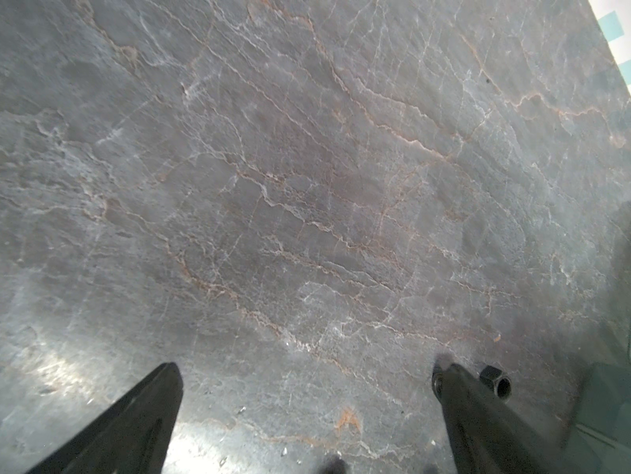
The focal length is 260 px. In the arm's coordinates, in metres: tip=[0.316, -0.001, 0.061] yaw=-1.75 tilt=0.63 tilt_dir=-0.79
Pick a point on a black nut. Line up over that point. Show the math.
Black nut: pixel (493, 379)
Spot straight below the gripper: (267, 334)
Gap right in the picture ≈ 0.166 m
Gap up in the picture ≈ -0.048 m
Picture right, in the arm's axes = (cos(yaw), sin(yaw)) = (cos(-1.75), sin(-1.75)) = (-0.178, -0.984)
Picture up, in the arm's axes = (-sin(yaw), cos(yaw)) = (0.984, -0.178)
Move = gap right × picture right + gap up × picture up = 0.166 × (-0.178, -0.984) + (-0.048) × (0.984, -0.178) = (-0.077, -0.155) m
New position = tip + move = (0.316, -0.001) + (-0.077, -0.155) = (0.239, -0.156) m
Length of the move = √((-0.077)² + (-0.155)²) = 0.173 m
Already lined up (within 0.02 m)? 0.173 ≥ 0.02, so no
